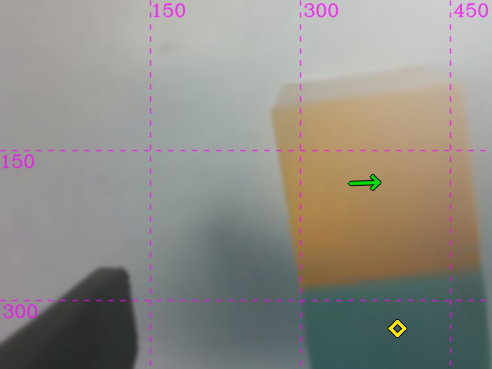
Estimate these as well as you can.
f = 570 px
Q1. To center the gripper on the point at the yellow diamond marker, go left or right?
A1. Right

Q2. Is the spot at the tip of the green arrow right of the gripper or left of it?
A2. Right

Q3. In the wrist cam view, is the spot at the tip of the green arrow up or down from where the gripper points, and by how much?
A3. 2.6 cm up

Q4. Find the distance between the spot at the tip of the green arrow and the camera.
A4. 11.0 cm

